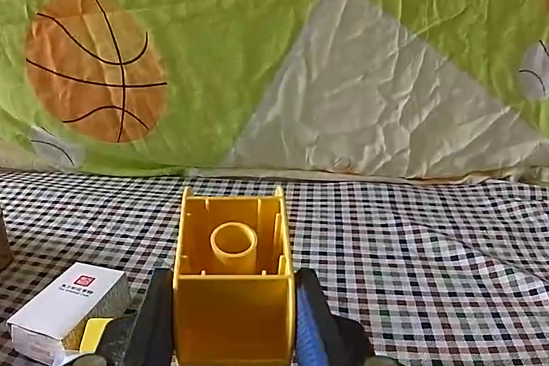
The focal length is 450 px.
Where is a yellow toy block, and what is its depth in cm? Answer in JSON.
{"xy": [232, 291], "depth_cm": 10.9}
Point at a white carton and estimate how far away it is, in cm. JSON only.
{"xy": [71, 299], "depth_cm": 24.5}
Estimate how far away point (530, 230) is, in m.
0.344
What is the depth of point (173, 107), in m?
0.442
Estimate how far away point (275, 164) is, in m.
0.467
